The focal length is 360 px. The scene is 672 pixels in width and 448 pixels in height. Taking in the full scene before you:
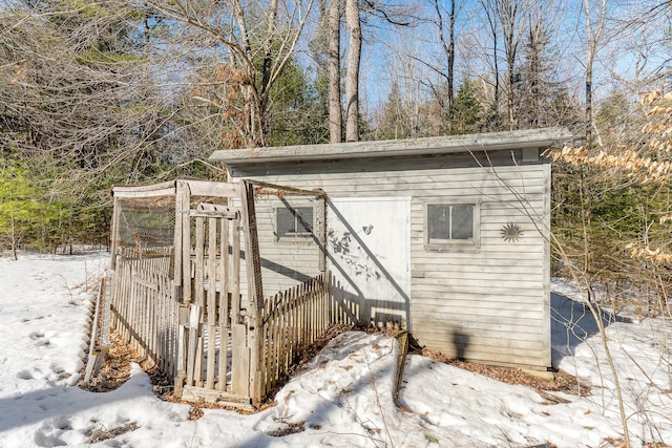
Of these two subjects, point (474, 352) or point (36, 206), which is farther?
point (36, 206)

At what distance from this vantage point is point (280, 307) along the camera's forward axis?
4.23 meters

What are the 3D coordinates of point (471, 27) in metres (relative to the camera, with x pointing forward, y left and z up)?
(18.92, -7.07, 10.21)

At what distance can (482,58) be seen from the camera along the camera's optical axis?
59.9 feet

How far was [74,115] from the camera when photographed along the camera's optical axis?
33.1 feet

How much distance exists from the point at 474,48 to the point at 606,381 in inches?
705

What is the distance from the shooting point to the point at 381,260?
20.4 ft

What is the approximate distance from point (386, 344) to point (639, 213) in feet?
22.5

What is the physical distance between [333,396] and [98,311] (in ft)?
14.1

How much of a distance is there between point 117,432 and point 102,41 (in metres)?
10.6

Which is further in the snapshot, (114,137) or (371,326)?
(114,137)

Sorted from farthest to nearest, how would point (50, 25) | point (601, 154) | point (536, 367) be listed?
1. point (50, 25)
2. point (536, 367)
3. point (601, 154)

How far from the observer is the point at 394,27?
15414 millimetres

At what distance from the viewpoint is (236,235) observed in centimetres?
381

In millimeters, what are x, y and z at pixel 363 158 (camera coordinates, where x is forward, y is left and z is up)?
(6238, -477, 1116)

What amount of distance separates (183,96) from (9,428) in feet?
29.3

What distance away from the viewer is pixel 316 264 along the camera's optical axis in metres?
6.61

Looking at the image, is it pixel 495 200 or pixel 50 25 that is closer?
pixel 495 200

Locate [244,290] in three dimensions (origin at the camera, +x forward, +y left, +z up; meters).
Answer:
(6.85, 1.73, -1.25)

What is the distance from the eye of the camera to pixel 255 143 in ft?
34.1

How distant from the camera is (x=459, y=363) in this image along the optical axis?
5.61 metres

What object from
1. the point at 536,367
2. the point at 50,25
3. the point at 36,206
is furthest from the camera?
the point at 36,206

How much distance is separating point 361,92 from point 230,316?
2032cm
